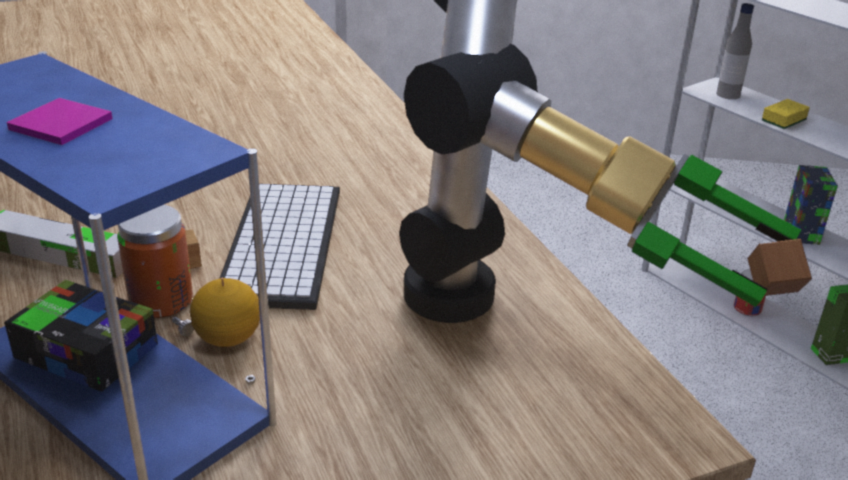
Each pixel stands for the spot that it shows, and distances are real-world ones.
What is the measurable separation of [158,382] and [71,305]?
0.136m

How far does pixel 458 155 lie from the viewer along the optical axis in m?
1.022

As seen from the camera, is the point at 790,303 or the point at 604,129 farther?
the point at 604,129

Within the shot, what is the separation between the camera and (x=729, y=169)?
125.59 inches

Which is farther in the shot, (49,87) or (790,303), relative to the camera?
(790,303)

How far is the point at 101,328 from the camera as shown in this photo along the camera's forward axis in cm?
99.0

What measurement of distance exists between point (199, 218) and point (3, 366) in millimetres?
382

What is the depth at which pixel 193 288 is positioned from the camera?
117.3 cm

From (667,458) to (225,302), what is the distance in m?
0.507

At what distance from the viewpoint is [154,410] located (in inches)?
37.72

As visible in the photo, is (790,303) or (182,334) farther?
(790,303)

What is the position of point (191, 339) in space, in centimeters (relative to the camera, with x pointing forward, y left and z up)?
(108.5, 27.5, -11.8)

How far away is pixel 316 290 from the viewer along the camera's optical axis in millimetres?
1154

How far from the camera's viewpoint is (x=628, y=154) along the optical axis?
83.0cm

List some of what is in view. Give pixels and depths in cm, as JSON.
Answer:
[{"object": "jar", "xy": [156, 261], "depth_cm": 107.0}, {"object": "keyboard", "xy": [287, 243], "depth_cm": 124.0}]

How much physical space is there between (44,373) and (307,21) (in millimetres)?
1256

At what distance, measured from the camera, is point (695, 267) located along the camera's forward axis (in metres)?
0.808

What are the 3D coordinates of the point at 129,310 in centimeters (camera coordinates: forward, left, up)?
(101.9, 32.8, -7.8)
